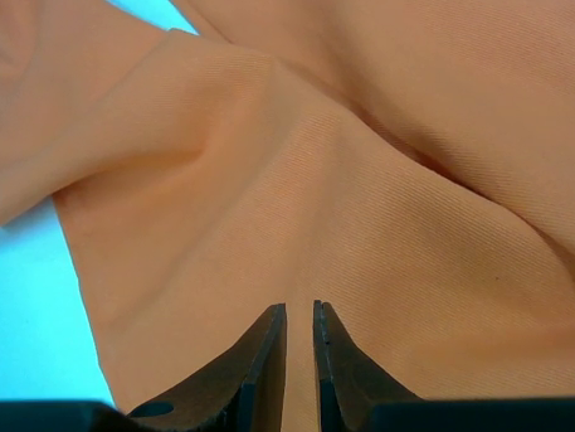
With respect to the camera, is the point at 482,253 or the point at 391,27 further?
the point at 391,27

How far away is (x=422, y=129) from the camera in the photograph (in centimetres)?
23.5

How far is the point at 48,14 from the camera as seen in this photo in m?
0.41

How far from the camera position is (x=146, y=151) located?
30.5 centimetres

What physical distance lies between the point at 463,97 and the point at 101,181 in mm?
230

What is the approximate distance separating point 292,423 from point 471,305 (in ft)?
0.32

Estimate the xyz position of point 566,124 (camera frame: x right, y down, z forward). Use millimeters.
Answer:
(131, -43, 227)

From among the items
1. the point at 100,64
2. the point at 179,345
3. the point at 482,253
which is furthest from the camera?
the point at 100,64

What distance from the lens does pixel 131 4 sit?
0.39 m

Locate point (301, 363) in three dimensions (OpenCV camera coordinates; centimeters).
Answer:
(0.6, 6.6, 22.0)

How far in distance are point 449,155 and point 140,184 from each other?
0.633ft

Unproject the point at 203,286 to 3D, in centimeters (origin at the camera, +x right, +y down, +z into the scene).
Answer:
(-4.3, 3.6, 25.6)

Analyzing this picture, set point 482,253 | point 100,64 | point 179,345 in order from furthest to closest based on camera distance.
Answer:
point 100,64 → point 179,345 → point 482,253

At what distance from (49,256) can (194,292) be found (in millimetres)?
130

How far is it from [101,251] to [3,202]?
0.226 ft

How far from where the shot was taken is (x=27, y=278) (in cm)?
33.2

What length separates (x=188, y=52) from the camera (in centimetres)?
28.8

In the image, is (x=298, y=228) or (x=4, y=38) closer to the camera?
(x=298, y=228)

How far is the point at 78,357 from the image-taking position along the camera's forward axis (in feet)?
0.97

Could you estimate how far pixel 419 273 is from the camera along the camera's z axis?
0.20 meters

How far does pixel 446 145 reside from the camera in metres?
0.23

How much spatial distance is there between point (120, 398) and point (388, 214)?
17.6 centimetres
